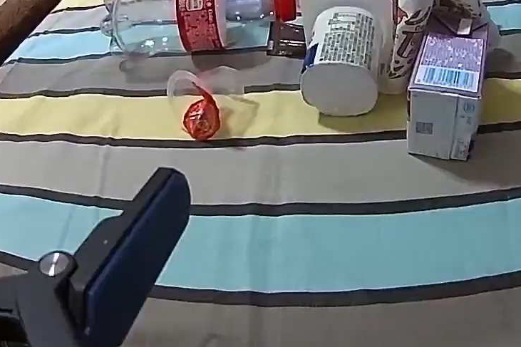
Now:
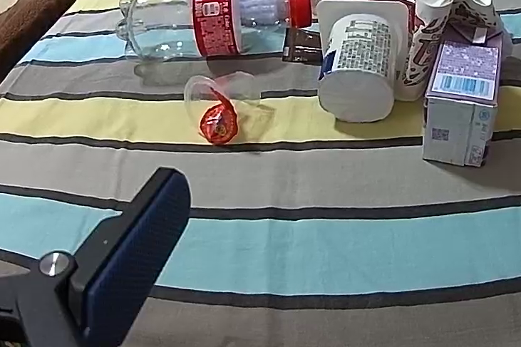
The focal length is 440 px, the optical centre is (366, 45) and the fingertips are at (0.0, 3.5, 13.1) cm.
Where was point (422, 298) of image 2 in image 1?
[407, 296]
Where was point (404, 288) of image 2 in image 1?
[389, 285]
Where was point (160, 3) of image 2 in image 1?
out of view
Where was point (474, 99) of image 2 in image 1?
[458, 91]
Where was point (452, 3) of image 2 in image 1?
out of view
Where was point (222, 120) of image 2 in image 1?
[204, 115]
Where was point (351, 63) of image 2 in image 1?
[333, 55]
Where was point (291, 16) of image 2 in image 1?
[275, 9]
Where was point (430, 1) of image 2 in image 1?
out of view
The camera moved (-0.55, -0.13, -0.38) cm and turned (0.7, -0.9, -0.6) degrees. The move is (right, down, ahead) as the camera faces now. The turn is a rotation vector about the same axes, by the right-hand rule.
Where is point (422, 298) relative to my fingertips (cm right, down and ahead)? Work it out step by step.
In image 1: (407, 296)
Lens distortion: too large to triangulate
Estimated depth ≈ 17.1 cm
Right of the camera ≈ 2.5 cm
Down from the camera ≈ 11.3 cm
Offset = (right, down, depth) - fingertips = (2.5, 11.3, 17.1) - (0.0, 3.5, 13.1) = (2.5, 7.8, 4.0) cm
Between the fingers? no
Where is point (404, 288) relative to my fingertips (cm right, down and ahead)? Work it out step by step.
In image 1: (389, 285)
Lens distortion: too large to triangulate
Estimated depth ≈ 17.6 cm
Right of the camera ≈ 1.7 cm
Down from the camera ≈ 11.0 cm
Offset = (right, down, depth) - fingertips = (1.7, 11.0, 17.6) - (0.0, 3.5, 13.1) = (1.7, 7.5, 4.5) cm
Between the fingers? no
